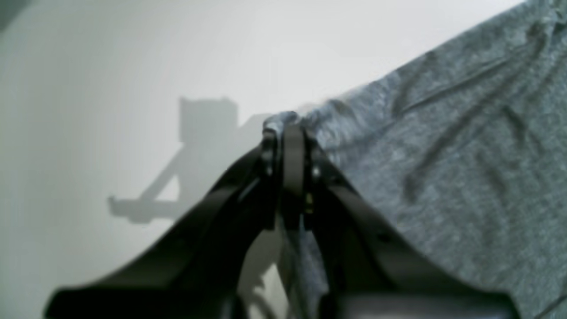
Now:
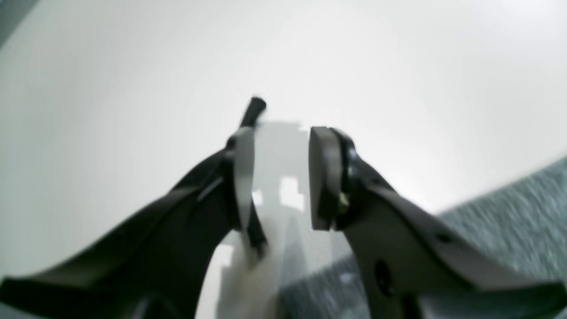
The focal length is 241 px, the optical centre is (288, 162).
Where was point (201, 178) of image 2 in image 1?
on the gripper
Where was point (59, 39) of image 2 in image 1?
[11, 99]
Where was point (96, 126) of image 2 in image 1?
[84, 218]
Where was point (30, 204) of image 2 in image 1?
out of view
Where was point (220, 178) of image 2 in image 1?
on the gripper
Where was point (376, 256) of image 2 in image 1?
on the gripper
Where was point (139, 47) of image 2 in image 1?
[141, 122]
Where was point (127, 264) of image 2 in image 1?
on the gripper
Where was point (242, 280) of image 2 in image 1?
out of view
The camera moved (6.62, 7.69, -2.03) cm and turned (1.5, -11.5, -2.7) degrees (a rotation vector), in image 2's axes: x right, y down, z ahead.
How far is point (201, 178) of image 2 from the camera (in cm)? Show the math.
Match in image 1: it moves with the camera, so can't triangulate
Depth ≈ 8.4 cm
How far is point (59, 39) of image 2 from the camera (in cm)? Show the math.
Match in image 1: (11, 99)
Lens distortion: too large to triangulate
Depth ≈ 25.5 cm
